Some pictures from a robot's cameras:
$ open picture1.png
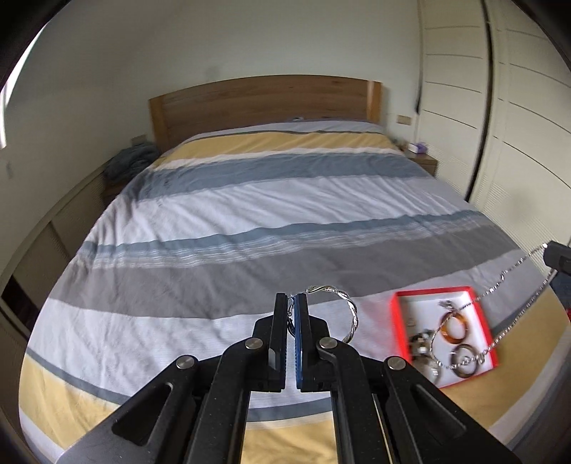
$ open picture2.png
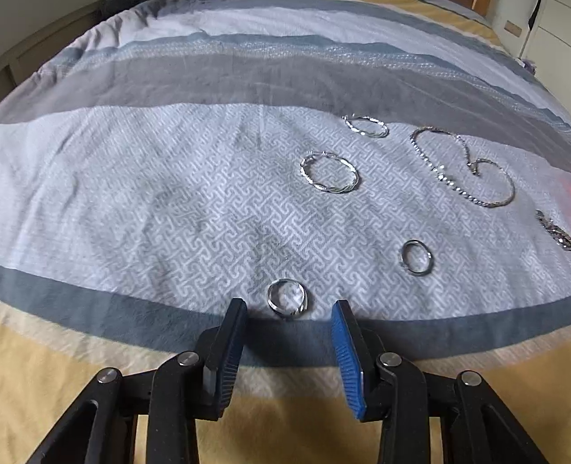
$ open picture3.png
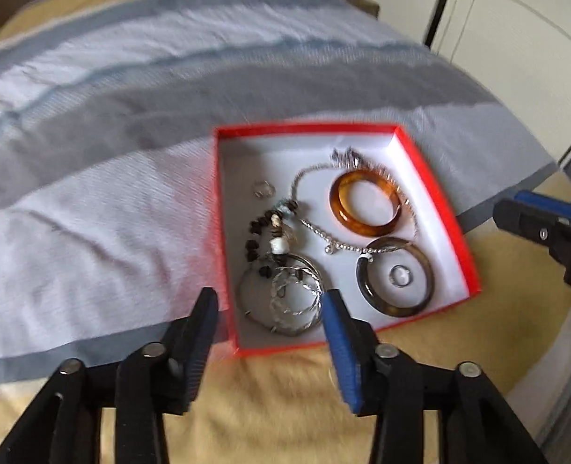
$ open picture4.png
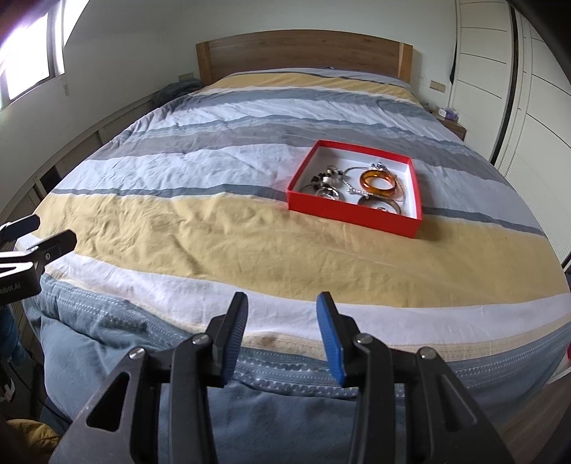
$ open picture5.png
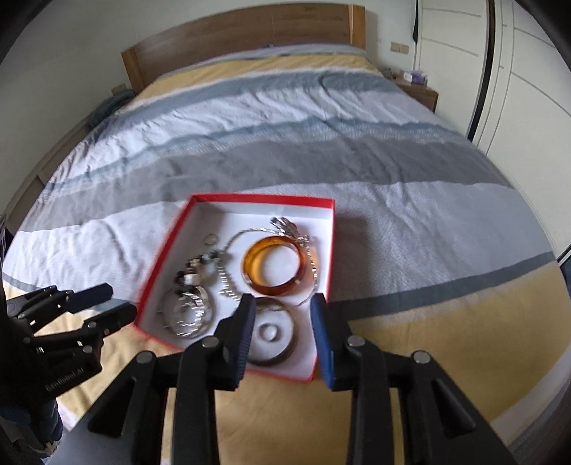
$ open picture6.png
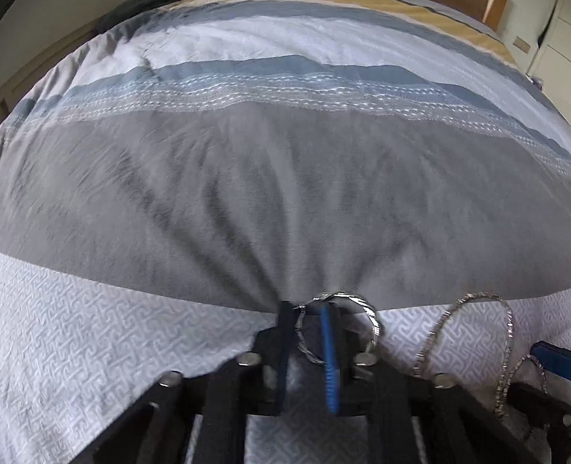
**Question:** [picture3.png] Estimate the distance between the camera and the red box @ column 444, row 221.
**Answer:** About 252 mm from the camera.

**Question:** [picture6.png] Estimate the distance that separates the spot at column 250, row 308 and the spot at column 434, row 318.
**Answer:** About 81 mm apart.

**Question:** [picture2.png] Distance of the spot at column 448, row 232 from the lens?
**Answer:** About 156 mm.

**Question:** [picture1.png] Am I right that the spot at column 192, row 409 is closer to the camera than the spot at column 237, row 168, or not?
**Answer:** Yes.

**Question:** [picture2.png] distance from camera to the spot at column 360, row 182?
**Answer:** I'd say 177 mm.

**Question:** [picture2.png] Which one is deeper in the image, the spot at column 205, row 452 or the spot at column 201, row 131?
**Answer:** It's the spot at column 201, row 131.

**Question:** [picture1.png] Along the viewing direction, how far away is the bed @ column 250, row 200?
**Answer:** Close to 732 mm.

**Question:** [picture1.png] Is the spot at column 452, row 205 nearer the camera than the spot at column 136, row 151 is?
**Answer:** Yes.

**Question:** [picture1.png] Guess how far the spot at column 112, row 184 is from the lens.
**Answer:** 1270 mm or so.

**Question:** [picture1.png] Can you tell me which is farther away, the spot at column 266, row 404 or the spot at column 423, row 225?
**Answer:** Looks like the spot at column 423, row 225.

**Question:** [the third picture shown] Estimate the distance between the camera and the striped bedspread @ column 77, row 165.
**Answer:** I'd estimate 259 mm.

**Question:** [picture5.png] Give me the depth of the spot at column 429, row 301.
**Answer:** Looks like 209 mm.

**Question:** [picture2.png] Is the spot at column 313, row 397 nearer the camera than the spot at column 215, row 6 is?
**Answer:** Yes.

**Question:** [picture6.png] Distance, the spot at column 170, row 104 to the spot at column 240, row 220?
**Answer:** 146 mm

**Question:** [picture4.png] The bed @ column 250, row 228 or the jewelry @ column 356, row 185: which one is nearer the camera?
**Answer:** That's the bed.

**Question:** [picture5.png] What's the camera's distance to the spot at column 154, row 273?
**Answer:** About 238 mm.

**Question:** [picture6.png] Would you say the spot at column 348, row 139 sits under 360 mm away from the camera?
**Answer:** Yes.

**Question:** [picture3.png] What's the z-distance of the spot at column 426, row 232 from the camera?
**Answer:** 277 mm.

